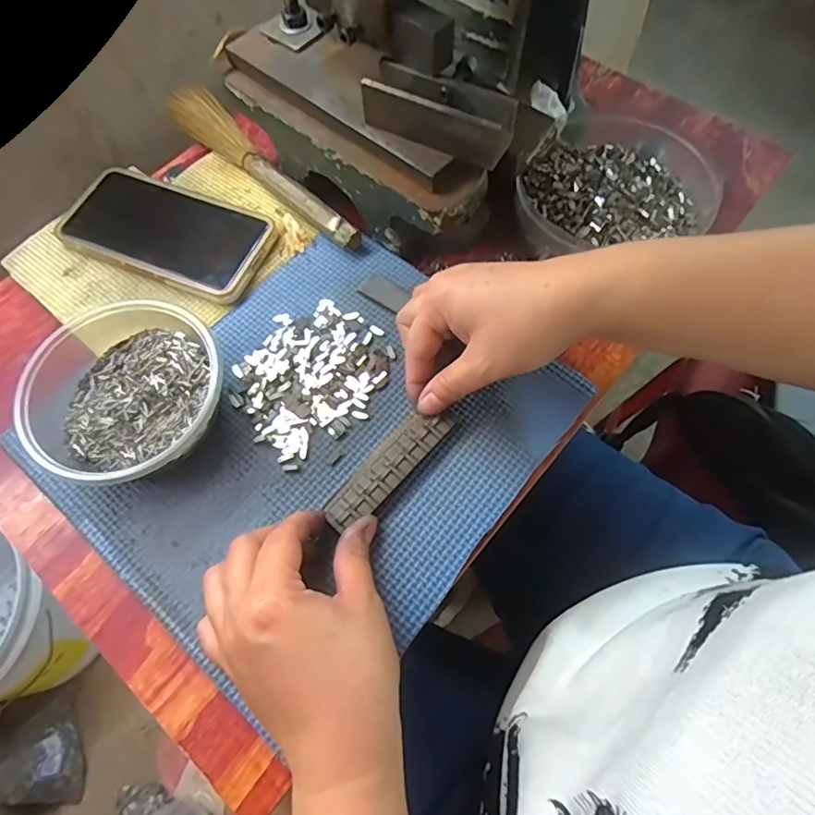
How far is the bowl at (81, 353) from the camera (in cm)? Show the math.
Edges: (15, 390), (221, 389)
True size across the line of sight ≈ 12.4 cm
Size in pixels = √((221 − 15)² + (390 − 389)²) = 206 px
Focal length ≈ 540 px
Depth = focal length × true size ÷ size in pixels = 540 × 12.4 ÷ 206 = 32.5 cm
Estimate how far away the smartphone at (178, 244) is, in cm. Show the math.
Edges: (76, 201), (259, 268)
True size across the line of sight ≈ 14.4 cm
Size in pixels = √((259 − 76)² + (268 − 201)²) = 195 px
Depth = focal length × true size ÷ size in pixels = 540 × 14.4 ÷ 195 = 39.9 cm
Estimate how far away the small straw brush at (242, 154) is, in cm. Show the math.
Edges: (180, 90), (353, 250)
True size across the line of sight ≈ 18.5 cm
Size in pixels = √((353 − 180)² + (250 − 90)²) = 236 px
Depth = focal length × true size ÷ size in pixels = 540 × 18.5 ÷ 236 = 42.3 cm
